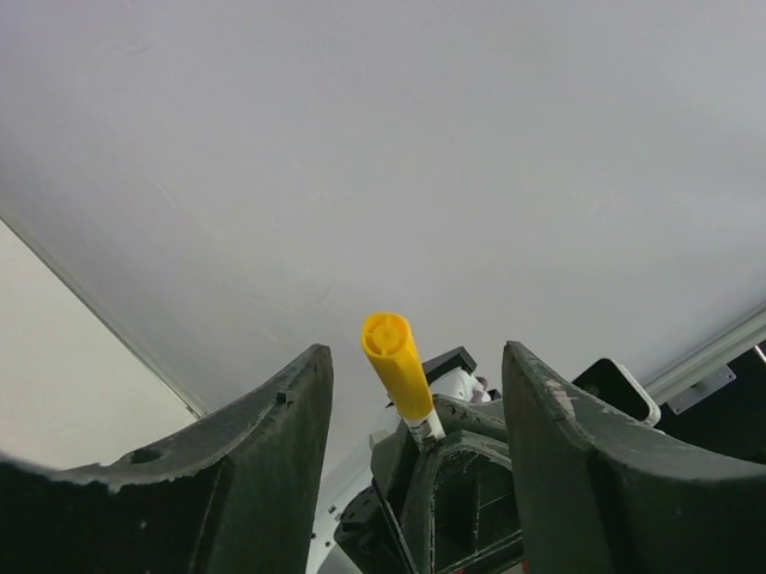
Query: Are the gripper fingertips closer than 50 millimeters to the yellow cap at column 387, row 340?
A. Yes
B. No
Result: A
